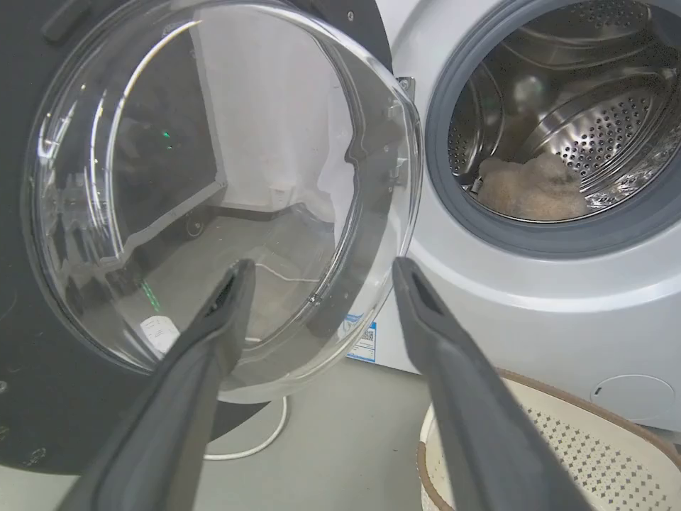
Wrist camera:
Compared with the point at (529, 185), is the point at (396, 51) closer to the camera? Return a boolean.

true

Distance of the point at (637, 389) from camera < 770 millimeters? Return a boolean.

true

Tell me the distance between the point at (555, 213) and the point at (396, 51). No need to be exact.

Just about 390 millimeters.

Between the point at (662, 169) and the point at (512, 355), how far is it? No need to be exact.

roughly 340 millimeters

